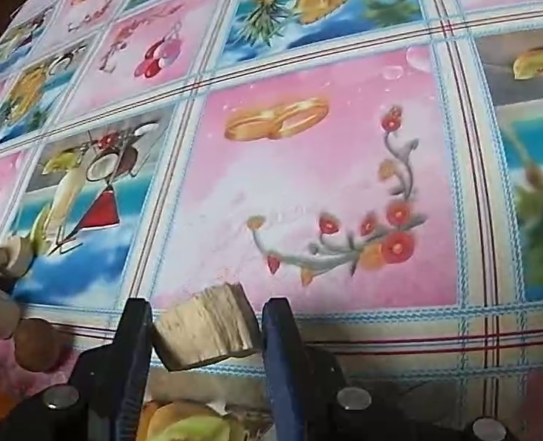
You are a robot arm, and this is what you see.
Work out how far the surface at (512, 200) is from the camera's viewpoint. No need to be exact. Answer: The depth is 6 in.
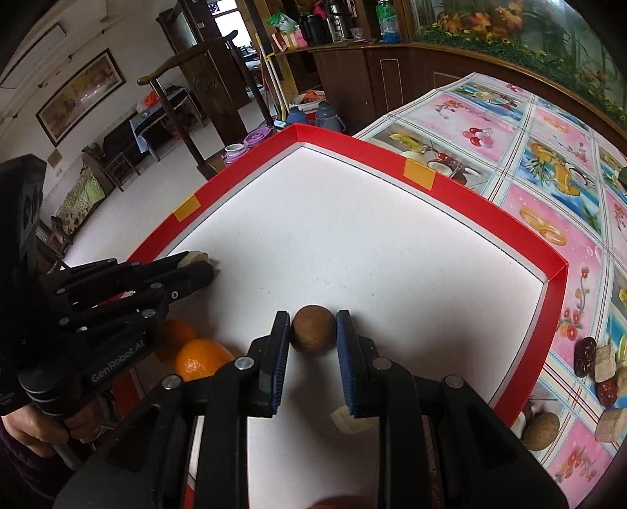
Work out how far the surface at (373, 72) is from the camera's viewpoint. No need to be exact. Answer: The depth is 39 in.
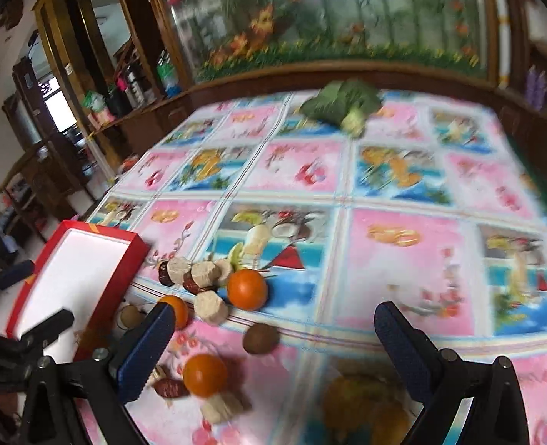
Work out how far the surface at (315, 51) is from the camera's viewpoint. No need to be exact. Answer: The depth is 39 in.
